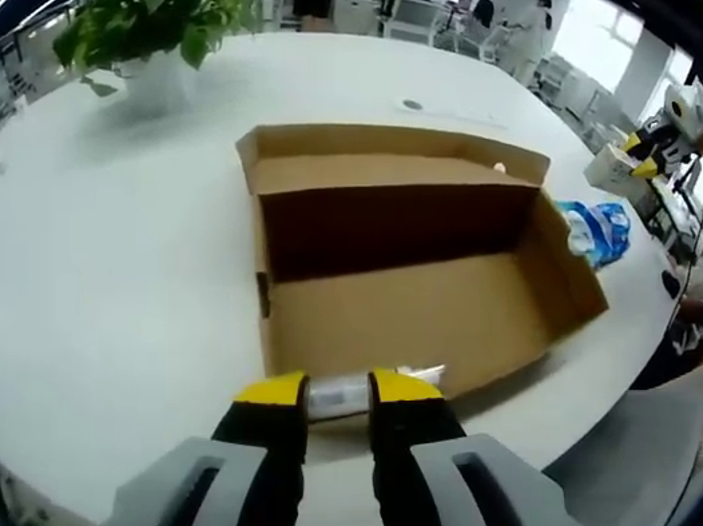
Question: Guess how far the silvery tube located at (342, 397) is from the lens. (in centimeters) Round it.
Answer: 18

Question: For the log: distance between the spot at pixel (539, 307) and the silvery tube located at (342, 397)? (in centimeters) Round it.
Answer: 24

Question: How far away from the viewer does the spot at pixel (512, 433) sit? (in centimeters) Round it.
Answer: 20

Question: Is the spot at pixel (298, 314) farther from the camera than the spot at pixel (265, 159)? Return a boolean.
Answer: false

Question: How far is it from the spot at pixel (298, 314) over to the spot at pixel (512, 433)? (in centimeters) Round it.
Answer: 23

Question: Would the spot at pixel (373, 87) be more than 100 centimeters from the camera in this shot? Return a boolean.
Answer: false

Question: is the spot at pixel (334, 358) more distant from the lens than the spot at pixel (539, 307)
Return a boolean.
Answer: false

